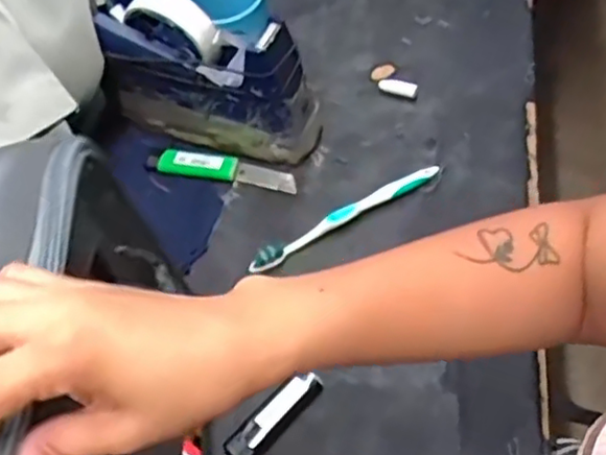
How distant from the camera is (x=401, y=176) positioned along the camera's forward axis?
23.60 inches

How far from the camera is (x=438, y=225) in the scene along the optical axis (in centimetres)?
58.0

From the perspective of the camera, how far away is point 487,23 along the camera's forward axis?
681 mm

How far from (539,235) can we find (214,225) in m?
0.315

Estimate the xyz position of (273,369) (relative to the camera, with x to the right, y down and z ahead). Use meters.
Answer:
(-0.012, 0.059, 0.283)

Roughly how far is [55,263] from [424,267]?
173 millimetres

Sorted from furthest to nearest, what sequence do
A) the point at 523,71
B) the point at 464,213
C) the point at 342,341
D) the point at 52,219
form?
the point at 523,71 → the point at 464,213 → the point at 52,219 → the point at 342,341

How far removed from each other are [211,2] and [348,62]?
0.454 ft

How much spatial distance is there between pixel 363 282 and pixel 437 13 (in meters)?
0.471

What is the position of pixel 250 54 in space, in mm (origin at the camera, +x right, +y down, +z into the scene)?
(-40, -133, 541)

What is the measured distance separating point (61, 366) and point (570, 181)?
159.4 cm

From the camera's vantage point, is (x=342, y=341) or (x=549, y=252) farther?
(x=549, y=252)

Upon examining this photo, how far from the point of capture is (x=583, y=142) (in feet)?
5.302

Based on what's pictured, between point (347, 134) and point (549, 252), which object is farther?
point (347, 134)

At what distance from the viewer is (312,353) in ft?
0.967

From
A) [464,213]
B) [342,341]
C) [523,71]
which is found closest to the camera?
[342,341]

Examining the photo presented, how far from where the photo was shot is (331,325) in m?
0.297

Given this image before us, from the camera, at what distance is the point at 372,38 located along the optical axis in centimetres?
69.4

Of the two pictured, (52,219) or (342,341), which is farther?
(52,219)

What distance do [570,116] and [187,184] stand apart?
1231 mm

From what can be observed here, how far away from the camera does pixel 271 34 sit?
0.544m

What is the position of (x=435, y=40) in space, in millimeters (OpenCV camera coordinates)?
(130, -183, 682)

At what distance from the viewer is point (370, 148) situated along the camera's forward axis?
24.40 inches
